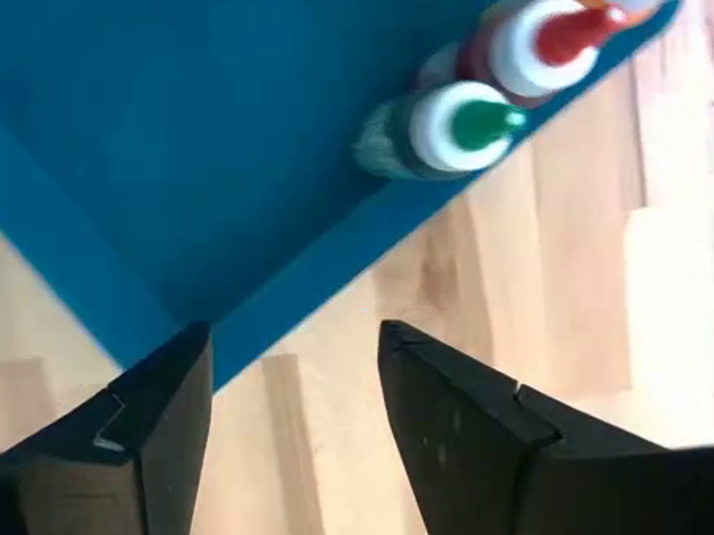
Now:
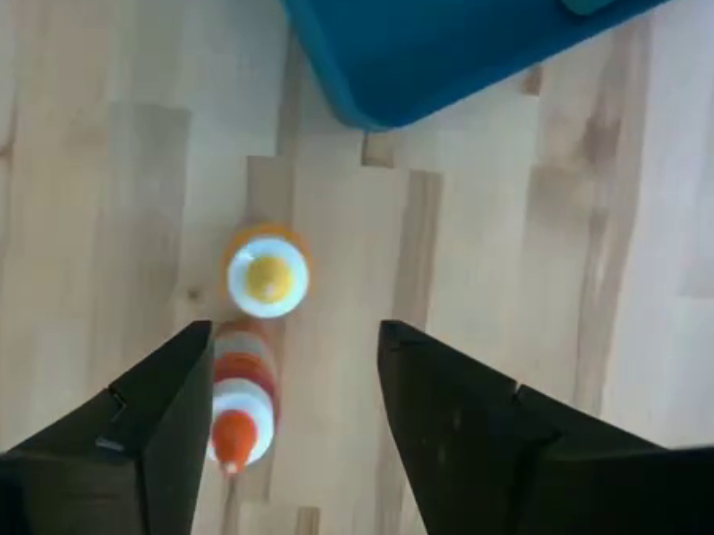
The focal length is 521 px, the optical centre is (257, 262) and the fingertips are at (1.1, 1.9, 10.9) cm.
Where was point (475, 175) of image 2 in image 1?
[326, 346]
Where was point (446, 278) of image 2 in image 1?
[323, 441]
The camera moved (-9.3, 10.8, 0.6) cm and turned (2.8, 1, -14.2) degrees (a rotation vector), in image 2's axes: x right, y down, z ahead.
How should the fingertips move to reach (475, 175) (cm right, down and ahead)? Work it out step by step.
Match in image 1: (326, 346)
Lens distortion: small
Corrected for the turn = (326, 346) rotated by (-2.8, -1, 14.2) degrees = (291, 385)
Parallax in y = 385 − 175 = 210 px
Pixels from centre = 385 − 262 = 123 px
Depth = (focal length × move down − pixels from centre × move ahead) / parallax = (521 × 10.8 − 123 × 0.6) / 210 = (5626.8 − 73.8) / 210 = 5553 / 210 = 26.4 cm
Right of the camera = (x − centre x) × depth / focal length = (475 − 257) × 26.4 / 521 = 11.0 cm
Down from the camera = (y − centre y) × depth / focal length = (175 − 262) × 26.4 / 521 = -4.4 cm
Offset = (right, down, depth) − fingertips = (11.0, -4.4, 26.4) − (1.1, 1.9, 10.9) = (9.9, -6.3, 15.5) cm
Would the fingertips close on that exact spot? no
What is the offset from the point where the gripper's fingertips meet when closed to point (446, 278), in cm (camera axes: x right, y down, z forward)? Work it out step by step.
Match in image 1: (323, 441)
Lens distortion: small
Corrected for the turn = (323, 441) rotated by (-2.8, -1, 14.2) degrees = (265, 479)
Parallax in y = 479 − 278 = 201 px
Pixels from centre = 479 − 262 = 217 px
Depth = (focal length × move down − pixels from centre × move ahead) / parallax = (521 × 10.8 − 217 × 0.6) / 201 = (5626.8 − 130.2) / 201 = 5496.6 / 201 = 27.3 cm
Right of the camera = (x − centre x) × depth / focal length = (446 − 257) × 27.3 / 521 = 9.9 cm
Down from the camera = (y − centre y) × depth / focal length = (278 − 262) × 27.3 / 521 = 0.8 cm
Offset = (right, down, depth) − fingertips = (9.9, 0.8, 27.3) − (1.1, 1.9, 10.9) = (8.8, -1.1, 16.4) cm
Would the fingertips close on that exact spot? no
